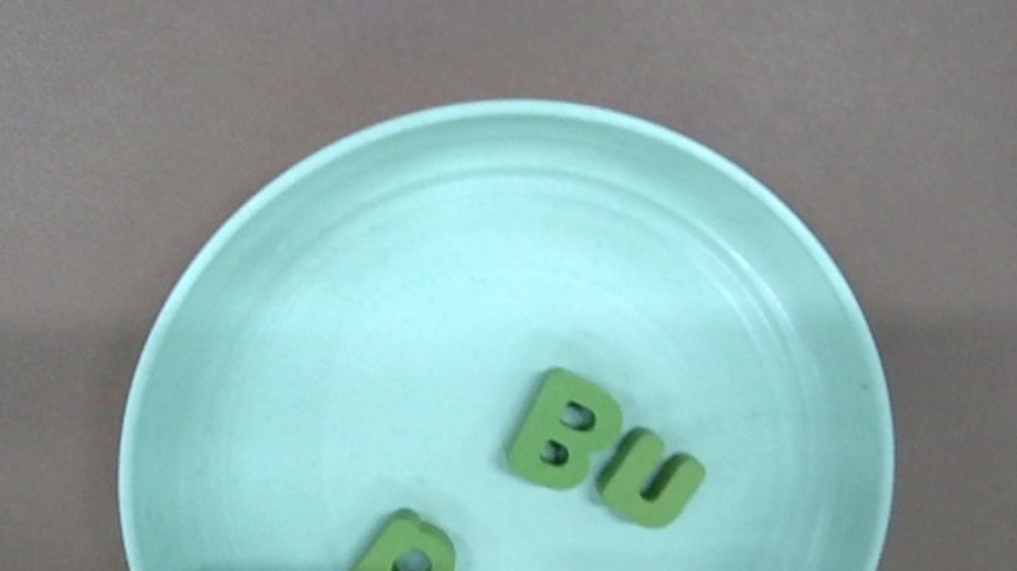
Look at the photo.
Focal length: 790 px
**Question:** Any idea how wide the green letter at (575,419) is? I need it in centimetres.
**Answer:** 2.1

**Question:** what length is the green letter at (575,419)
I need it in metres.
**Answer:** 0.030

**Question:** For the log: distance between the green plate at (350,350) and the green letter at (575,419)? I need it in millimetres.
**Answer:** 63

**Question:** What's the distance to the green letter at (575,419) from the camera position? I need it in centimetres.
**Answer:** 21.6

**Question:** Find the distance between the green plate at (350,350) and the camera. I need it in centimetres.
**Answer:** 20.8

